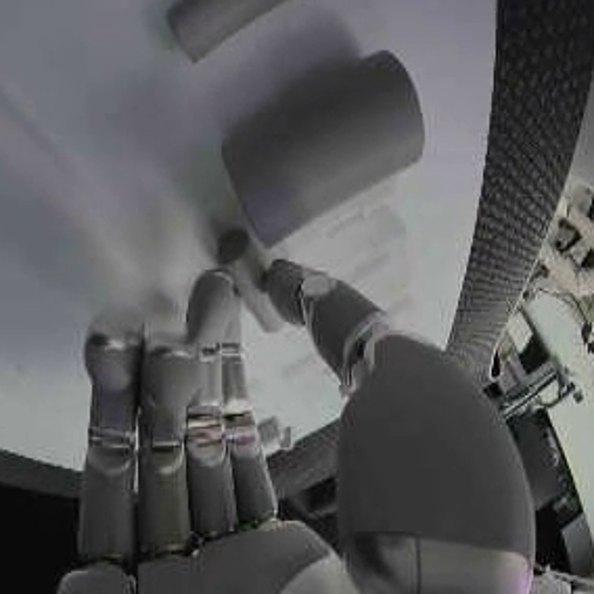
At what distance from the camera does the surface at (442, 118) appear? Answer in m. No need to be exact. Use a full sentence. Seen from the camera, the surface at (442, 118) lies at a depth of 0.12 m.
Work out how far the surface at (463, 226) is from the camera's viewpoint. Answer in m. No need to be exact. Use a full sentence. The surface at (463, 226) appears at a camera distance of 0.17 m.
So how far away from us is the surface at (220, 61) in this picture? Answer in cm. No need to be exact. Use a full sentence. The range from the camera to the surface at (220, 61) is 8 cm.
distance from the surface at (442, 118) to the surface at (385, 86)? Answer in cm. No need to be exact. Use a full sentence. The surface at (442, 118) and the surface at (385, 86) are 6 cm apart.
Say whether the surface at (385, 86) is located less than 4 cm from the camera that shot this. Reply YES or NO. NO
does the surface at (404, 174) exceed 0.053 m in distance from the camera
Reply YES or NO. YES
